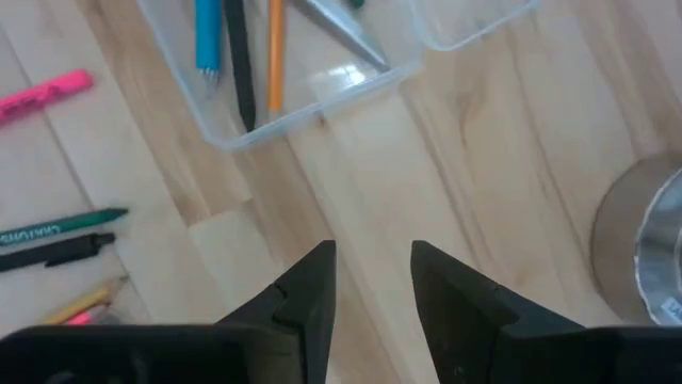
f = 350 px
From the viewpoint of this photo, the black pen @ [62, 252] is 0.20 meters away.
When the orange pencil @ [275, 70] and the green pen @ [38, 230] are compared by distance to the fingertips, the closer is the orange pencil.
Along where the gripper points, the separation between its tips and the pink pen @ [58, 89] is 0.11 meters.
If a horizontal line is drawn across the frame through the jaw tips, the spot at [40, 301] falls below it.
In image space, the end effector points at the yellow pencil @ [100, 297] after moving down.
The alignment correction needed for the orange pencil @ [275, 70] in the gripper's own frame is 0.05 meters left and 0.05 meters up.
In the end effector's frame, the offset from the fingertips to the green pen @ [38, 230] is 0.19 meters left, 0.03 meters down and 0.08 meters forward.
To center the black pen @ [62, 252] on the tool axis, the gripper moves 0.17 meters left and 0.05 meters down.
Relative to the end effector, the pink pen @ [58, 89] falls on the left.
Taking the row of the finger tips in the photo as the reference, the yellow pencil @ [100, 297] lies below it.
